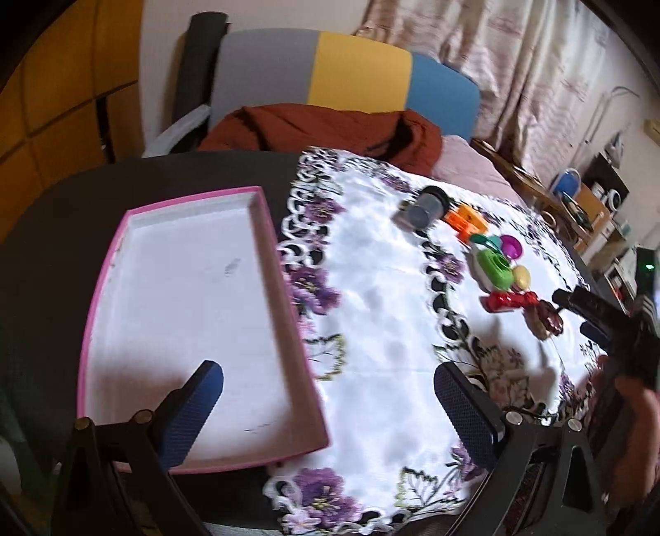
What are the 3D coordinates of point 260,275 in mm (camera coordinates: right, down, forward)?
(-68, -13, 250)

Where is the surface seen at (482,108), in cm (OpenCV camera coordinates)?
(80.8, -94.5, 88.6)

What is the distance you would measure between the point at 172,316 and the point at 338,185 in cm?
31.5

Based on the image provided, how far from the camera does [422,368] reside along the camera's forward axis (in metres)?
0.22

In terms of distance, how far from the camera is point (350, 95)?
758mm

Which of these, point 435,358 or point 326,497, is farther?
point 435,358

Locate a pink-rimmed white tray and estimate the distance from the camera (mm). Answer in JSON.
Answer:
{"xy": [264, 231], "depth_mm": 266}

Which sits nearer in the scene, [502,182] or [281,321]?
[281,321]

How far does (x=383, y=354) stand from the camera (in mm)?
218

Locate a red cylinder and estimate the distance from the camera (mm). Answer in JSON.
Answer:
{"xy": [501, 303], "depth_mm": 269}

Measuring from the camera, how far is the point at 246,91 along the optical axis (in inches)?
27.68

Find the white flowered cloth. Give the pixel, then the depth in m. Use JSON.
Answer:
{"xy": [371, 313], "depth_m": 0.245}

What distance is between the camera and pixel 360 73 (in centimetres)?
69.7

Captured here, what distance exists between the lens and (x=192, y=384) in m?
0.08

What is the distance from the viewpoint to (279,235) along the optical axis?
294mm

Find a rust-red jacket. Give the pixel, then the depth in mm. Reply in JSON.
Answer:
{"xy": [322, 128], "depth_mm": 659}

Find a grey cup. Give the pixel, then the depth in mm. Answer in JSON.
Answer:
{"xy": [421, 208], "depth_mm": 327}

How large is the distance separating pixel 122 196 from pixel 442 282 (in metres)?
0.52

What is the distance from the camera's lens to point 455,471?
15.8 cm

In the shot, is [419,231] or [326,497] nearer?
[326,497]

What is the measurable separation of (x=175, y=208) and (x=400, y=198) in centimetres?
35.2

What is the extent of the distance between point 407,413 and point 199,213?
0.33 meters
